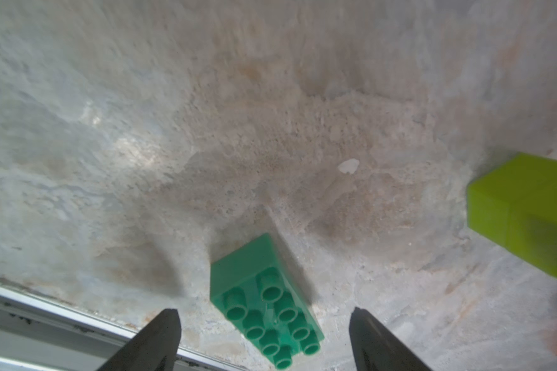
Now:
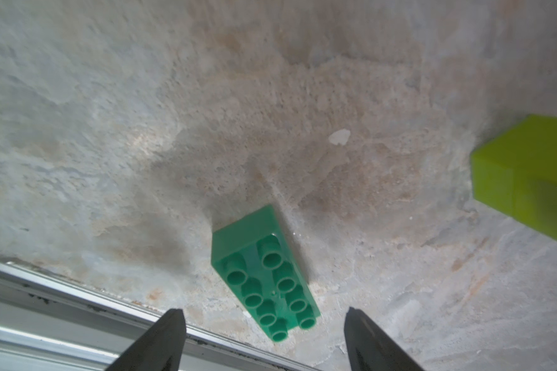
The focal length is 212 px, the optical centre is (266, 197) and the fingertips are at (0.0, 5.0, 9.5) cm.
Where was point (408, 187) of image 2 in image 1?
[409, 215]
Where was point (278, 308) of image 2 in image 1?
[280, 336]
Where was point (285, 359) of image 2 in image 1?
out of view
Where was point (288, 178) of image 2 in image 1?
[297, 203]
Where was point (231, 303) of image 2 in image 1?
[230, 326]
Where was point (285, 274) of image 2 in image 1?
[286, 305]
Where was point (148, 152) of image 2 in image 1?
[159, 173]
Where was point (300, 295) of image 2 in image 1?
[302, 323]
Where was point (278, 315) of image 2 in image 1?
[282, 342]
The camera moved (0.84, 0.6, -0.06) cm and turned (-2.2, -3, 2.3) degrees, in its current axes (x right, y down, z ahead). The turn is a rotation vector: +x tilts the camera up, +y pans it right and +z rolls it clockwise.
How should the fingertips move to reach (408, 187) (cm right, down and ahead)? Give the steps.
In image 1: (409, 215)
Lens distortion: small
Corrected for the turn = (409, 215) rotated by (2.2, 3, -2.3) degrees = (426, 201)
Shift in x = 426 − 408 = 18 px
Pixels from centre = 426 − 266 = 160 px
Depth = (focal length × move right − pixels from centre × move ahead) ÷ shift = (212 × 0.84 − 160 × (-0.06)) ÷ 18 = (178.08 − (-9.6)) ÷ 18 = 187.68 ÷ 18 = 10.4 cm
Right of the camera = (x − centre x) × depth ÷ focal length = (408 − 266) × 10.4 ÷ 212 = 7.0 cm
Down from the camera = (y − centre y) × depth ÷ focal length = (187 − 197) × 10.4 ÷ 212 = -0.5 cm
From the fingertips = (right, down, depth) − fingertips = (7.0, -0.5, 10.4) − (0.0, 5.0, 9.5) = (7.0, -5.5, 0.9) cm
Would closing now pinch that exact spot? no
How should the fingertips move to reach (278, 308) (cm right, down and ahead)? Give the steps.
In image 1: (280, 336)
Lens distortion: small
Corrected for the turn = (280, 336) rotated by (2.2, 3, -2.3) degrees = (296, 324)
Shift in x = 296 − 278 = 18 px
Pixels from centre = 296 − 266 = 30 px
Depth = (focal length × move right − pixels from centre × move ahead) ÷ shift = (212 × 0.84 − 30 × (-0.06)) ÷ 18 = (178.08 − (-1.8)) ÷ 18 = 179.88 ÷ 18 = 10.0 cm
Right of the camera ≈ 0.6 cm
Down from the camera ≈ 4.9 cm
From the fingertips = (right, down, depth) − fingertips = (0.6, 4.9, 10.0) − (0.0, 5.0, 9.5) = (0.6, -0.1, 0.5) cm
Would closing now pinch that exact spot? yes
